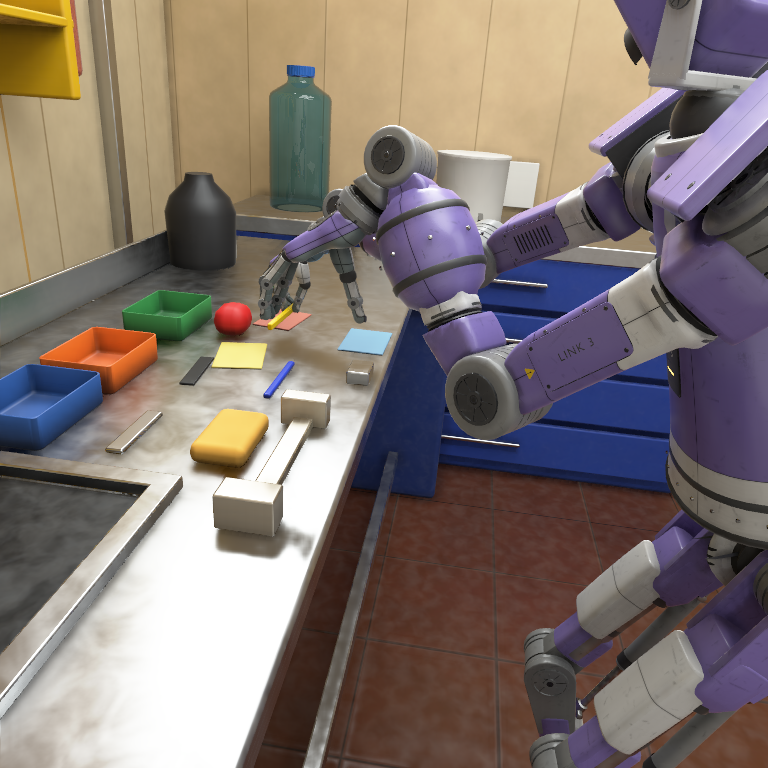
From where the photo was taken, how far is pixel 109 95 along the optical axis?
2061 mm

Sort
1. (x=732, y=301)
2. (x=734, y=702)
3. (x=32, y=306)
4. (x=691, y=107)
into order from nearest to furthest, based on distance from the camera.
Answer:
(x=732, y=301)
(x=691, y=107)
(x=734, y=702)
(x=32, y=306)

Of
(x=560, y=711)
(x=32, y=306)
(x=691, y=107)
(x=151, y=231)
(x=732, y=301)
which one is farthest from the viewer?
(x=151, y=231)

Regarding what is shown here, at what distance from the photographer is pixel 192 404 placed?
0.987 m

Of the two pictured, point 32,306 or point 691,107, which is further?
point 32,306

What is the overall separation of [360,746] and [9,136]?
176.5cm

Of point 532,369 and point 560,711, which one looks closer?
point 532,369

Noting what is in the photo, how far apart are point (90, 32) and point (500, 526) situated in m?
2.069

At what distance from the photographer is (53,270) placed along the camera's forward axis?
6.382 feet

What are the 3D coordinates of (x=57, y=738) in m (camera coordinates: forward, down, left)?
(0.474, 0.264, 0.243)

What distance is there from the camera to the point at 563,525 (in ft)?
7.222

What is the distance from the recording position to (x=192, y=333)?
1.271m

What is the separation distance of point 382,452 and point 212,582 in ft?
5.286

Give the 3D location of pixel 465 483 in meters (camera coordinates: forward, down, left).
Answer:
(2.405, 0.376, -0.308)

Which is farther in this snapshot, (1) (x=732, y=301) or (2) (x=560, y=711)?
(2) (x=560, y=711)

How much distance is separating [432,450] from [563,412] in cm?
51.9

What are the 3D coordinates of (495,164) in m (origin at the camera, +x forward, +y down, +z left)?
(2.163, -0.747, -0.379)

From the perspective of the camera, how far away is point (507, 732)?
145.5cm

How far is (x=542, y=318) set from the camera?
220.2 cm

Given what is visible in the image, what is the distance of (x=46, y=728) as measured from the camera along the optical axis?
18.92 inches

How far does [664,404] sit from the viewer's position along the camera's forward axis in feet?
7.414

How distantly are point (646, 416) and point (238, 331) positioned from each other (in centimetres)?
162.3

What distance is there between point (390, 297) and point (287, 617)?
1095 mm
